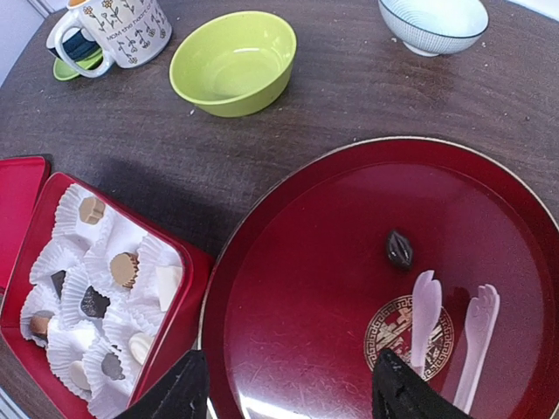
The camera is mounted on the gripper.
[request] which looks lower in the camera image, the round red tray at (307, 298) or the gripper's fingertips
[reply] The gripper's fingertips.
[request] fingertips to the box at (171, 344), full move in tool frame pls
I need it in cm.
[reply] 7.9 centimetres to the left, then 7.0 centimetres down, then 6.3 centimetres forward.
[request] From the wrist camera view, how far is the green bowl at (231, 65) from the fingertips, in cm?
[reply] ~26.8 centimetres.
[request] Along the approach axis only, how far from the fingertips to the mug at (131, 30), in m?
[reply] ~0.250 metres.
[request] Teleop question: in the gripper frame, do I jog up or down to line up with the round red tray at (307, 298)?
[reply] Down.
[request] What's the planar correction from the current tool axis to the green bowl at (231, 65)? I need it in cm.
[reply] 5.4 centimetres to the left, then 10.8 centimetres up.
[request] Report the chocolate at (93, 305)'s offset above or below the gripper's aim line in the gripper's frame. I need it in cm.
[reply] 8.1 centimetres down.
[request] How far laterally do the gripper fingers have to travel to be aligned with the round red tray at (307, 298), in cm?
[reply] 1.6 centimetres to the right.
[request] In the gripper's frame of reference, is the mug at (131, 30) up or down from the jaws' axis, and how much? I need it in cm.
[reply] 16.3 centimetres up.
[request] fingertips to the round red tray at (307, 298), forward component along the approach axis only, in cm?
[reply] ~10.2 centimetres.
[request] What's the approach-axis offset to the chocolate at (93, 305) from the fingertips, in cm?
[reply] ~10.2 centimetres.
